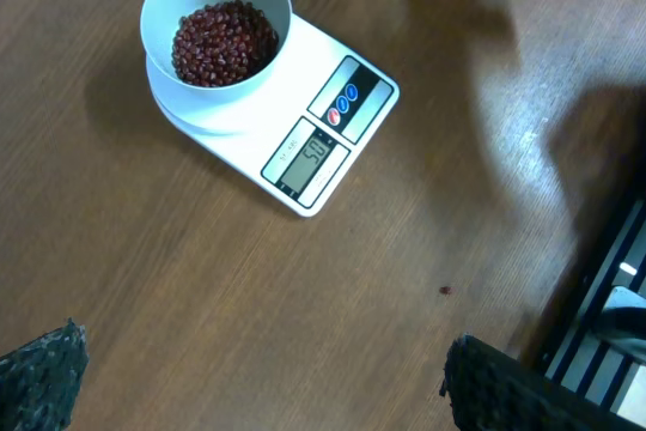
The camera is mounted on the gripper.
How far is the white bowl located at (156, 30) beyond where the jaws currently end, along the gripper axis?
284 mm
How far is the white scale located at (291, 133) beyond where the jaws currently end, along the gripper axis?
278 mm
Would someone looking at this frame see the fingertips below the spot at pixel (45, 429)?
No
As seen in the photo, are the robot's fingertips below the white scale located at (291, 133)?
Yes
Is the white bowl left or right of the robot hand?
Left
